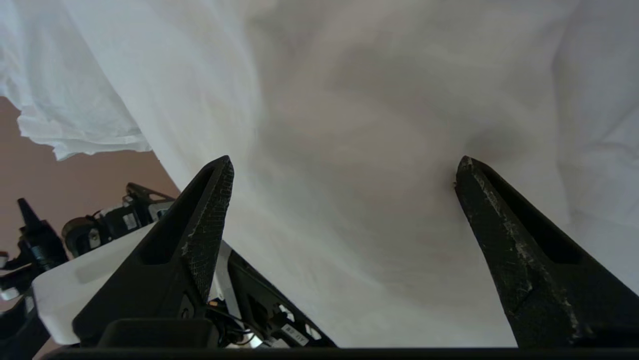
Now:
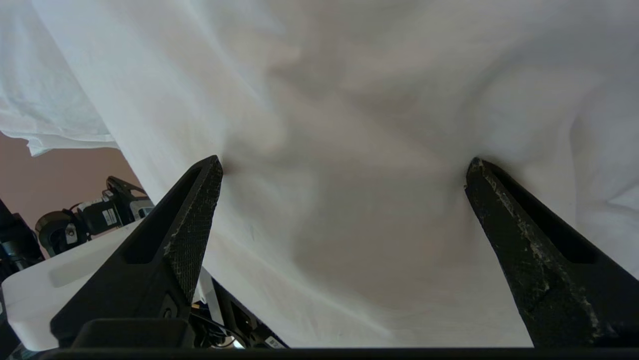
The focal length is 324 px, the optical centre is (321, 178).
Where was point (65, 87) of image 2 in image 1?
[87, 90]
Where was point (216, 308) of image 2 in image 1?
[234, 303]
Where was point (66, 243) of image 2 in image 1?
[89, 247]
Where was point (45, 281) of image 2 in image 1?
[70, 278]
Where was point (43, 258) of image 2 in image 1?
[67, 260]
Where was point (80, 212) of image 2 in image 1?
[102, 218]
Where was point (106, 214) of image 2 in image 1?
[126, 219]
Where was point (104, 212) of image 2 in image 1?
[124, 217]
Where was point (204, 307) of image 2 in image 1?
[222, 304]
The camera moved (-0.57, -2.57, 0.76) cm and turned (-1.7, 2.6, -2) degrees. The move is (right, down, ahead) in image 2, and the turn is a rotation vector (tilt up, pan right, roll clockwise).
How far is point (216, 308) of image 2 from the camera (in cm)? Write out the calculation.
In image 1: (234, 303)
Lens distortion: small
Without the rotation = (234, 303) rotated by (1.7, -2.6, 2) degrees = (215, 290)
Parallax in y = 290 - 308 = -18 px
Pixels from centre = 290 - 178 = 112 px
Depth = (focal length * move down - pixels from centre * move ahead) / parallax = (324 * (-2.57) - 112 * 0.76) / (-18) = (-832.68 - 85.12) / (-18) = -917.8 / (-18) = 51.0 cm
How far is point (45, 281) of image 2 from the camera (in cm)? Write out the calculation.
In image 1: (70, 278)
Lens distortion: small
Without the rotation = (70, 278) rotated by (1.7, -2.6, 2) degrees = (45, 262)
Parallax in y = 262 - 281 = -19 px
Pixels from centre = 262 - 178 = 84 px
Depth = (focal length * move down - pixels from centre * move ahead) / parallax = (324 * (-2.57) - 84 * 0.76) / (-19) = (-832.68 - 63.84) / (-19) = -896.52 / (-19) = 47.2 cm
